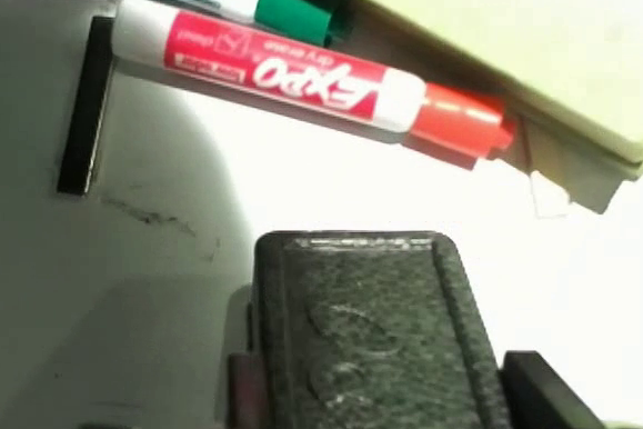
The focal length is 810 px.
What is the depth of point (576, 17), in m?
0.213
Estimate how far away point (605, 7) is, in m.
0.212
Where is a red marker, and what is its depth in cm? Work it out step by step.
Location: (265, 65)
Endpoints: (115, 23), (513, 134)
Span in pixels = sqrt((513 - 115)^2 + (134 - 23)^2) = 413 px
Real span ≈ 12.0 cm
Distance from the camera = focal length * real span / span in pixels = 810 * 12.0 / 413 = 23.5 cm
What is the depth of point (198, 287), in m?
0.247
